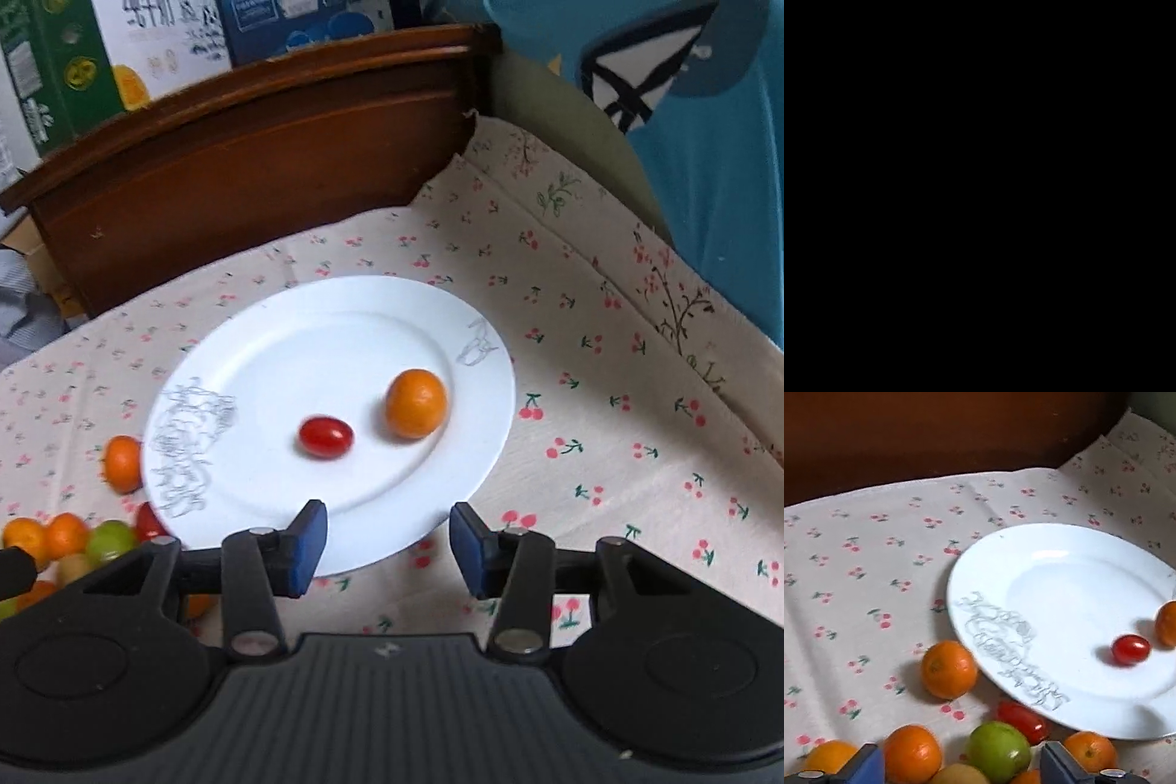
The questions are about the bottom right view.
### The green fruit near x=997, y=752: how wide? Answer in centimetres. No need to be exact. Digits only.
3

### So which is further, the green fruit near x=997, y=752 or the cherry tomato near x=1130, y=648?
cherry tomato

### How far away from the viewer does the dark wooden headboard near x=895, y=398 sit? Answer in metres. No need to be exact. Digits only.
0.37

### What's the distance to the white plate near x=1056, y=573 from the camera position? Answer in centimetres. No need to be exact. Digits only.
34

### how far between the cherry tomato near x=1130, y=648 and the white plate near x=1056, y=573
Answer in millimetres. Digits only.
90

